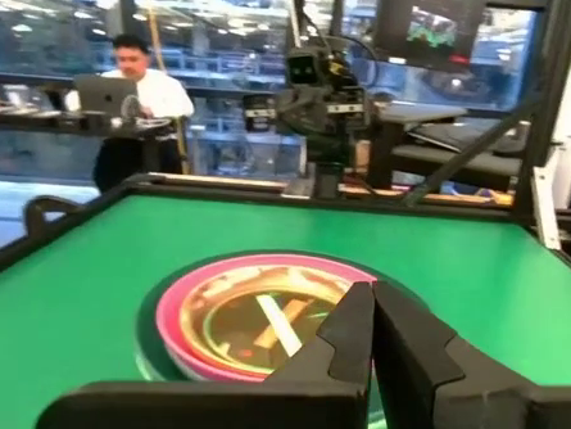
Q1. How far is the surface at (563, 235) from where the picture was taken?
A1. Approximately 721mm.

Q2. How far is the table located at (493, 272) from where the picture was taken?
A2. Approximately 529mm.

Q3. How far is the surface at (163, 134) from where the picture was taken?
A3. Approximately 2389mm.

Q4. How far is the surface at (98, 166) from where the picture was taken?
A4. Approximately 2558mm.

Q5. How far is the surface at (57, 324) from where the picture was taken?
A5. Approximately 402mm.

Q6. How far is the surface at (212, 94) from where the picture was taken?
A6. Approximately 3199mm.

